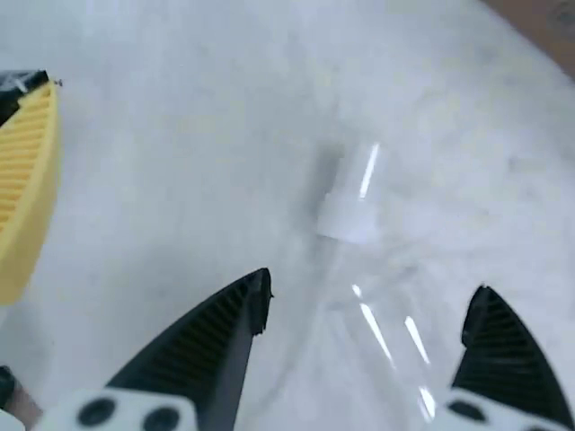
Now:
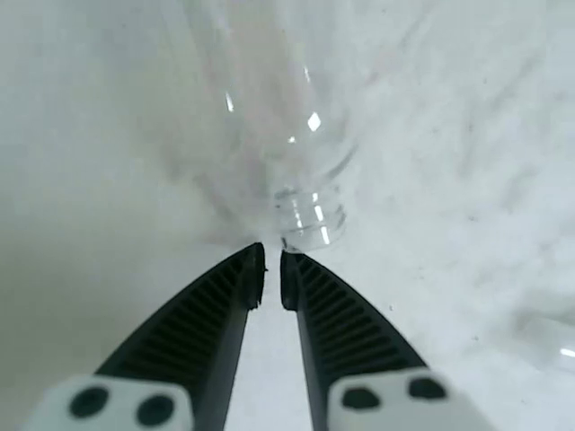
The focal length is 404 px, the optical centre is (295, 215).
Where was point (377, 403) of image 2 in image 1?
on the gripper
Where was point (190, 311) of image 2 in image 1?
on the gripper
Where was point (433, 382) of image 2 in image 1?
on the gripper
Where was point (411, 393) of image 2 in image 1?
on the gripper
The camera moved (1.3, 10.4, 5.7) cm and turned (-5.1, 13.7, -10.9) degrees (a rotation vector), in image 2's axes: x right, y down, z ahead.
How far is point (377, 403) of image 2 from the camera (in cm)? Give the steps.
Match in image 1: it moves with the camera, so can't triangulate
Estimated depth ≈ 7.6 cm
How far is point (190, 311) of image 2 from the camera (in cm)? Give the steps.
Match in image 1: it moves with the camera, so can't triangulate
Estimated depth ≈ 10.3 cm
